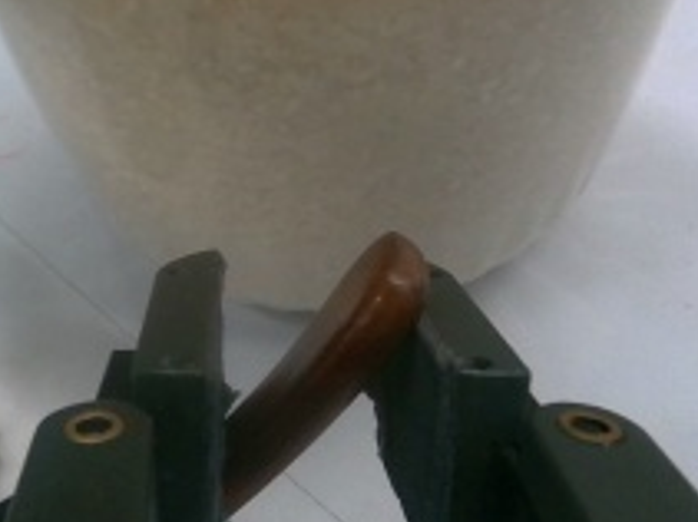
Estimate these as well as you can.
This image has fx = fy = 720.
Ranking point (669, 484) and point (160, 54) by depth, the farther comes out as point (160, 54).
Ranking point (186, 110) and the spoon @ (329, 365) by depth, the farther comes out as point (186, 110).
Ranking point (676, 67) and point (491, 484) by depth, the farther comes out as point (676, 67).
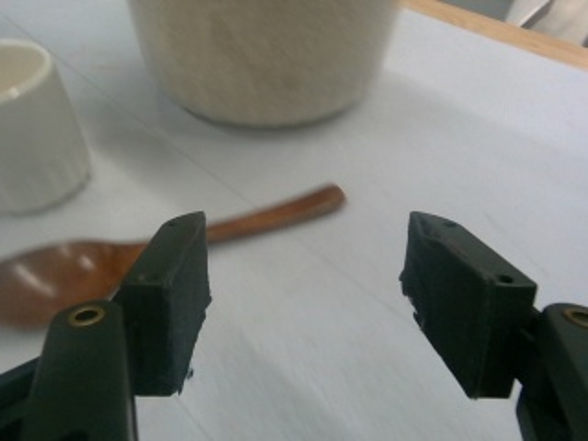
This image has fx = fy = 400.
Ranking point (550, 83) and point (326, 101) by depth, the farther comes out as point (550, 83).
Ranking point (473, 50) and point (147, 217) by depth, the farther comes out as point (473, 50).
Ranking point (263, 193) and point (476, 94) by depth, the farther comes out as point (476, 94).
